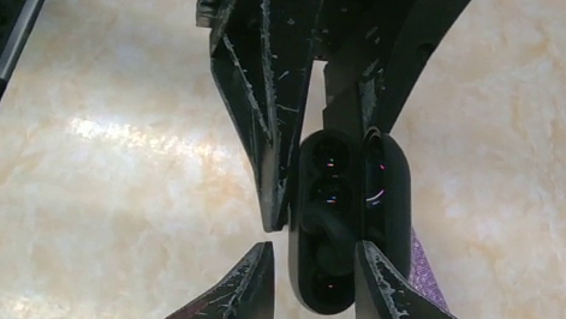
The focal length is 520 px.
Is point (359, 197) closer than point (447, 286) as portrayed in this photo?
Yes

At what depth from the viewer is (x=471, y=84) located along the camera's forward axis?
1.917ft

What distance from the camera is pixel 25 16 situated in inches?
21.14

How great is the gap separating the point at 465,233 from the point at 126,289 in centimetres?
32.7

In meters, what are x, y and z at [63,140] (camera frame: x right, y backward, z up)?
(-0.200, -0.496, 0.016)

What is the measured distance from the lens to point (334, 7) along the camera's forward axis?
0.20 m

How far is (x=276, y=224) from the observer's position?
20.2 centimetres

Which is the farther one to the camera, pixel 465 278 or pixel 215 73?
pixel 465 278

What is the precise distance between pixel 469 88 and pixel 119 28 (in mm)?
382

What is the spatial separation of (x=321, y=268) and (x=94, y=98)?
0.40 metres

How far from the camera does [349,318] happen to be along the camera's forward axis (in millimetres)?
467

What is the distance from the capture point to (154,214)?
481 mm

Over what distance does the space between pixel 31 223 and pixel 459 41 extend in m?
0.49

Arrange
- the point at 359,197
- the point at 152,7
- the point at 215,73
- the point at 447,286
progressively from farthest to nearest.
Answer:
the point at 152,7 > the point at 447,286 > the point at 215,73 > the point at 359,197

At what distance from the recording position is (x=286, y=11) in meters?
0.16

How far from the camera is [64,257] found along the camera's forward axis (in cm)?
45.6

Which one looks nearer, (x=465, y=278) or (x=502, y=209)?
(x=465, y=278)

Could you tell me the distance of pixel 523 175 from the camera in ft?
1.80

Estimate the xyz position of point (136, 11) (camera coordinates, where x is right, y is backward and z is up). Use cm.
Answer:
(-15.0, -56.0, 15.3)

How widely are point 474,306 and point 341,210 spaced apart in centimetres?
36.8

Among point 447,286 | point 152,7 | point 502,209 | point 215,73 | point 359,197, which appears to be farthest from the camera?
point 152,7

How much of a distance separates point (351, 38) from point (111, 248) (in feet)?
1.10

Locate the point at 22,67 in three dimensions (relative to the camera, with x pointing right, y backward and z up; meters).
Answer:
(-0.246, -0.518, 0.086)
